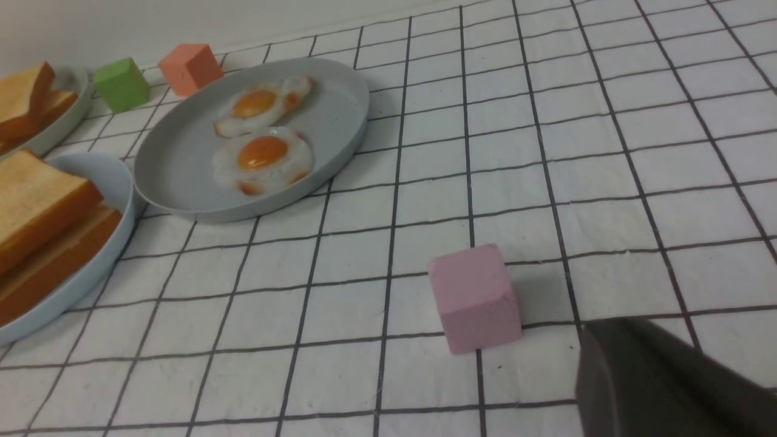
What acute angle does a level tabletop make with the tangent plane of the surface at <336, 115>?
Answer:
Approx. 4°.
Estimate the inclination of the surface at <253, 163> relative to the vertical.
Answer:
Approx. 83°.
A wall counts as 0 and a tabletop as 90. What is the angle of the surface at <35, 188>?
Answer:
Approx. 87°.
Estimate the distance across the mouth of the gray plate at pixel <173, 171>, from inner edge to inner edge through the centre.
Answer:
Approx. 17.8 cm.
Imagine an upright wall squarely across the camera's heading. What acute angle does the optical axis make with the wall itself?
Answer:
Approx. 47°.
